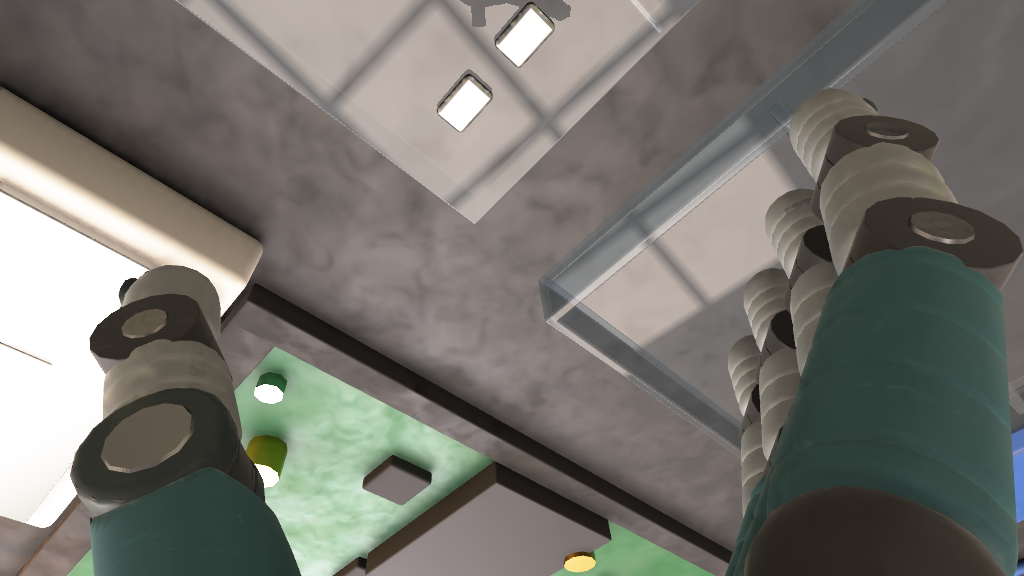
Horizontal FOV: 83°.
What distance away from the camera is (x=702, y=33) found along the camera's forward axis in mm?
365

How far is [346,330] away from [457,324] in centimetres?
9.4

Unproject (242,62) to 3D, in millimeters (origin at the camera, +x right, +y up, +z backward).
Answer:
(-166, 139, -359)

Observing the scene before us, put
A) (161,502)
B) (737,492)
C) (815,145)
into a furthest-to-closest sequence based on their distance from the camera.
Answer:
1. (737,492)
2. (815,145)
3. (161,502)

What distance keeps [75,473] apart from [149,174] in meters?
0.375

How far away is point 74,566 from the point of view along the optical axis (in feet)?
2.118

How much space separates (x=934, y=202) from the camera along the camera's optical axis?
0.080 metres

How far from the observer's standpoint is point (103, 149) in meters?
0.381

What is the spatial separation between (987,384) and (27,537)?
86.8cm

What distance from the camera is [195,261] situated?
0.380m

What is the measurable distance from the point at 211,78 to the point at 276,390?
0.813 feet

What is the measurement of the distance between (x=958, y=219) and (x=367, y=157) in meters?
0.370

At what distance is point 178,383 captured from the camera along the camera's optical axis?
104 millimetres

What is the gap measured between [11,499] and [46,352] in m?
0.198

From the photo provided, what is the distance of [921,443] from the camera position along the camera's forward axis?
0.159ft

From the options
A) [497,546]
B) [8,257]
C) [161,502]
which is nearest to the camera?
[161,502]

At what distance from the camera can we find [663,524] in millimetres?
672

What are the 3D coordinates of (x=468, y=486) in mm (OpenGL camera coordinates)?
(-44, -201, -590)

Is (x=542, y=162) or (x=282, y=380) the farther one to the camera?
(x=282, y=380)

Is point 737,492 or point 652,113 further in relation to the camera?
point 737,492

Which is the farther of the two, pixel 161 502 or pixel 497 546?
pixel 497 546

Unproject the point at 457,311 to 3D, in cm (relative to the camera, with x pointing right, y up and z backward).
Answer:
(-4.5, -2.0, -48.7)

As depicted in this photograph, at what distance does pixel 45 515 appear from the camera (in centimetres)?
53.2
